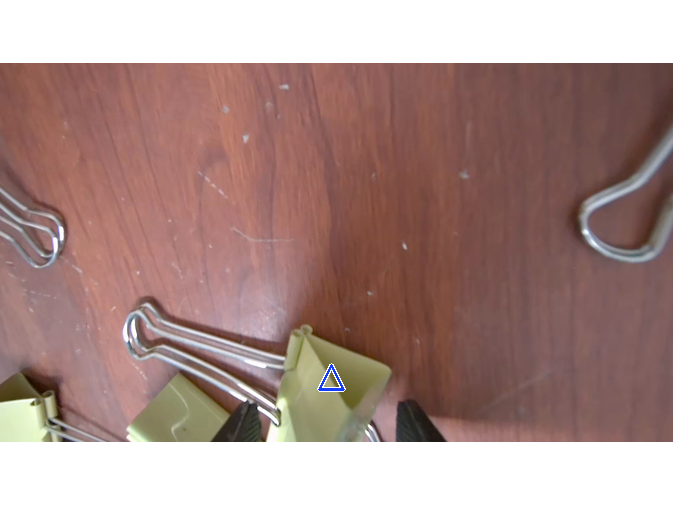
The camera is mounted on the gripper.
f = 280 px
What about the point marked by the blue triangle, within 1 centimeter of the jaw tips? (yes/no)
no
